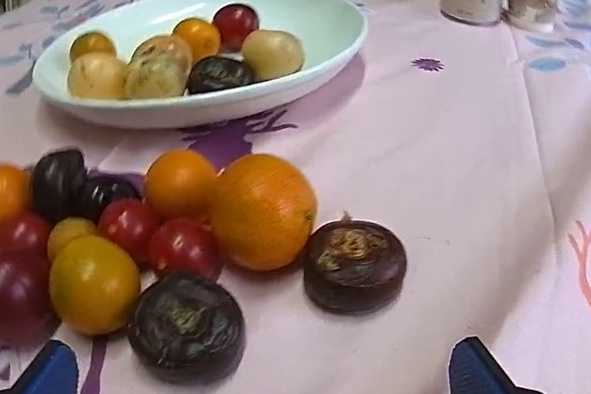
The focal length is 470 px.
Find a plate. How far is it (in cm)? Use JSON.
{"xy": [330, 26], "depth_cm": 35.3}
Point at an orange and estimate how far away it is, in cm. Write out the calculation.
Pixel: (263, 203)
Edges: (252, 269), (272, 156)
Size in the image = sqrt((272 - 252)^2 + (269 - 156)^2) = 115 px
True size: about 4.6 cm
Depth = focal length * true size / size in the image = 470 * 4.6 / 115 = 18.8 cm
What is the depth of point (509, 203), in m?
0.217
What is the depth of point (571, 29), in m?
0.391
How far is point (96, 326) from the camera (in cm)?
16.3
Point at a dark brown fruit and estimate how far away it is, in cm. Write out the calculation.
Pixel: (356, 264)
Edges: (303, 266), (406, 266)
Size in the image = 406 - 303 = 103 px
True size: about 4.0 cm
Depth = focal length * true size / size in the image = 470 * 4.0 / 103 = 18.3 cm
